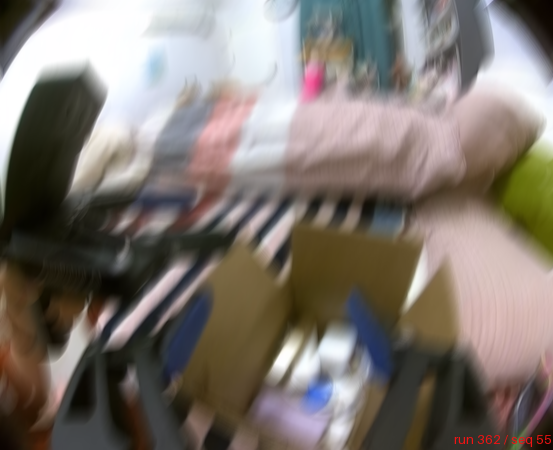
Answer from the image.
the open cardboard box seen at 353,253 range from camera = 19 centimeters
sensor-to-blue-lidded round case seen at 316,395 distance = 19 centimeters
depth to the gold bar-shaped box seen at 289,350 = 23 centimeters
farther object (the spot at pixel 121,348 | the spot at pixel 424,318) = the spot at pixel 424,318
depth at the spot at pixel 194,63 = 211 centimeters
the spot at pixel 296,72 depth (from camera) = 231 centimeters
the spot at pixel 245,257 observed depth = 19 centimeters
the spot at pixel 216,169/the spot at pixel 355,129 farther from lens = the spot at pixel 216,169
